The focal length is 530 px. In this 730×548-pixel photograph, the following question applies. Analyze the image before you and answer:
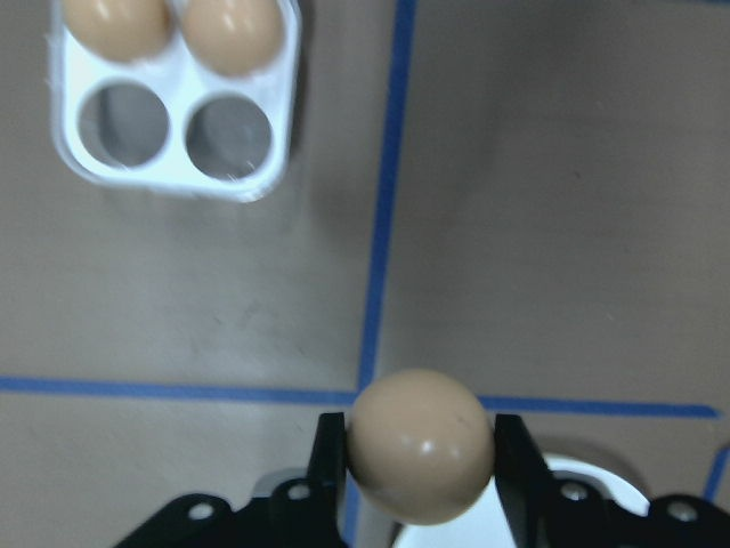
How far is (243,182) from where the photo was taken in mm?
250

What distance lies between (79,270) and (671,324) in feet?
1.114

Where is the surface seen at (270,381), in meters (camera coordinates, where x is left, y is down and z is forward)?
(0.058, 0.063, 0.309)

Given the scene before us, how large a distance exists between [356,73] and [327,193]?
0.204 feet

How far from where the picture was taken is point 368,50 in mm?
265

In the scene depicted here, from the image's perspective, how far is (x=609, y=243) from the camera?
0.979 ft

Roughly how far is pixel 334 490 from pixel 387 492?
0.087 ft

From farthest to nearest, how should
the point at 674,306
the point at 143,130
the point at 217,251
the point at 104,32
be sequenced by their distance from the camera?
the point at 674,306 → the point at 217,251 → the point at 143,130 → the point at 104,32

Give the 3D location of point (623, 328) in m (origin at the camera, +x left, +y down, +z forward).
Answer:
(-0.151, 0.032, 0.313)

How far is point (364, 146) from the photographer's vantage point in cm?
27.6

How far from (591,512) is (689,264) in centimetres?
25.7

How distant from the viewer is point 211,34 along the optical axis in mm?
208

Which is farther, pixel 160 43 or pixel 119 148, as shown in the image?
pixel 119 148

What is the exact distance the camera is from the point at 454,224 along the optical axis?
0.290 meters

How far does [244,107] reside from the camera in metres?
0.263

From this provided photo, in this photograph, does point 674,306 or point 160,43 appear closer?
point 160,43

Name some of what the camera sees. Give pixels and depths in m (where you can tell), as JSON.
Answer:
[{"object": "brown egg", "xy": [419, 444], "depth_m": 0.133}, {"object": "plate", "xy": [587, 477]}, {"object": "square white tray", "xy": [173, 180], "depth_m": 0.246}]

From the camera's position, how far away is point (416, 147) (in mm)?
278
